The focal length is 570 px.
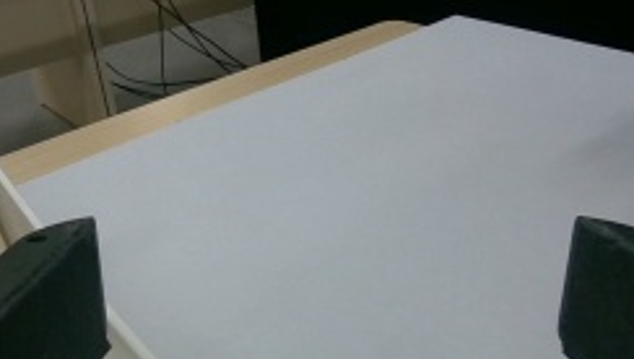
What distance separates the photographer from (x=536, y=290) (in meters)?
0.295

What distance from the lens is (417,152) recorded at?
421 mm

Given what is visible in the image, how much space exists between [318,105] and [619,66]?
29.1 cm

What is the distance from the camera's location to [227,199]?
369 mm

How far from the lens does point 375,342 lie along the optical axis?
0.264m

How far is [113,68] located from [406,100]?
1713 mm

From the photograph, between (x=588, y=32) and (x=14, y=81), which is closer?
(x=588, y=32)

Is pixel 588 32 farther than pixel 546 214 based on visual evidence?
Yes

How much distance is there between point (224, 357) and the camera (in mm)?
254

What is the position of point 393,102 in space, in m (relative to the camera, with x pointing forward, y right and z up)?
(0.495, 0.065, 0.066)

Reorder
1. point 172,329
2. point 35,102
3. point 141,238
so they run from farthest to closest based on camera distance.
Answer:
point 35,102 > point 141,238 > point 172,329

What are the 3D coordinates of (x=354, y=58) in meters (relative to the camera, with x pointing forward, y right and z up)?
(0.587, 0.037, 0.123)

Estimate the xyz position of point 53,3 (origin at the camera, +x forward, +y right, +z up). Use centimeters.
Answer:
(151.3, -71.7, 47.6)

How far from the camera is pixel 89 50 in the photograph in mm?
1629

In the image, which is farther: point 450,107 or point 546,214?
point 450,107

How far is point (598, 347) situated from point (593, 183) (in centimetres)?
32.3

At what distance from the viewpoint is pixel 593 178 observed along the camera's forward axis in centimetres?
38.7

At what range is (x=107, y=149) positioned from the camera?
0.429 m

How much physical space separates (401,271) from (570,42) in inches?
16.51

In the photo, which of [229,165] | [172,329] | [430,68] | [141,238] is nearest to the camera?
[172,329]

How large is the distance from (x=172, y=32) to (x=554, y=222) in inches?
65.82

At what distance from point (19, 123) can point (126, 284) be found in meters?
1.962

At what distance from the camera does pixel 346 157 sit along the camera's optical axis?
41.6cm
